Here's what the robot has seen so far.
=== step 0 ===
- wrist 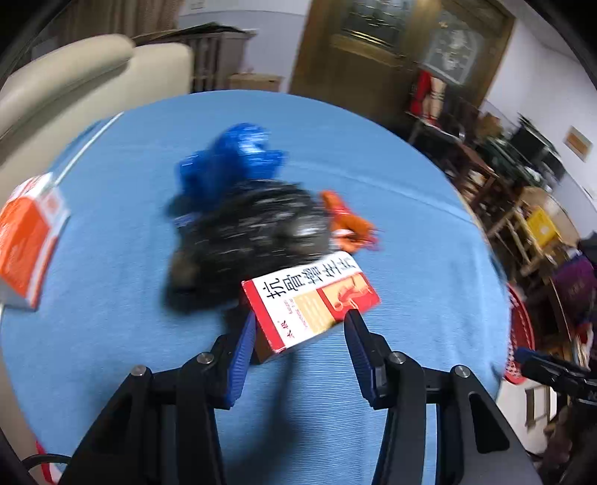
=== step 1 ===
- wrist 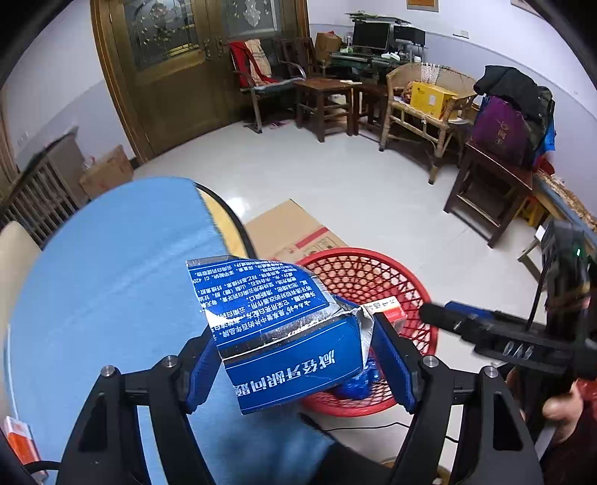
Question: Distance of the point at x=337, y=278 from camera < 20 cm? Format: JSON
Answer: {"result": false}

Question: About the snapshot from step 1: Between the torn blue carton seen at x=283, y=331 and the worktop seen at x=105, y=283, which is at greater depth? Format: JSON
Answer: {"result": "worktop"}

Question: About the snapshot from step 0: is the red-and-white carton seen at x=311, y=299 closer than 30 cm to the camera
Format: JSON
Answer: {"result": true}

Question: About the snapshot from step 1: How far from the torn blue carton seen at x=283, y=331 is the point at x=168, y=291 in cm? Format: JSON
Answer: {"result_cm": 23.5}

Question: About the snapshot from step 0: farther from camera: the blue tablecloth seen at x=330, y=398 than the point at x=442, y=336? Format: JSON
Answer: {"result": false}

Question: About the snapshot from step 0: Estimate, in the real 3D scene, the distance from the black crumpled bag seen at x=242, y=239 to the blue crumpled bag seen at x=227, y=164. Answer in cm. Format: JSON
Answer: {"result_cm": 8.2}

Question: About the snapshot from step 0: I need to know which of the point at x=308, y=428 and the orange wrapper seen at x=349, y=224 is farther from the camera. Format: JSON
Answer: {"result": "orange wrapper seen at x=349, y=224"}

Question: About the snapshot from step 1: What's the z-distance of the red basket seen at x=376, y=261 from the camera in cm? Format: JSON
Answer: {"result_cm": 34.8}

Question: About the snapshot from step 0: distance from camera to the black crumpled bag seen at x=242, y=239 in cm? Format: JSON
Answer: {"result_cm": 13.7}

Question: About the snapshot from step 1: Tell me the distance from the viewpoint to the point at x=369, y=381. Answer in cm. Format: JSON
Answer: {"result_cm": 24.4}

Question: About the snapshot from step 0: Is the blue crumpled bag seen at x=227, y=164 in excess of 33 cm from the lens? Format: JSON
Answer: {"result": false}

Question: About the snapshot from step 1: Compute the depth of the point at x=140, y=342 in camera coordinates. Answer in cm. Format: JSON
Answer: {"result_cm": 21.9}

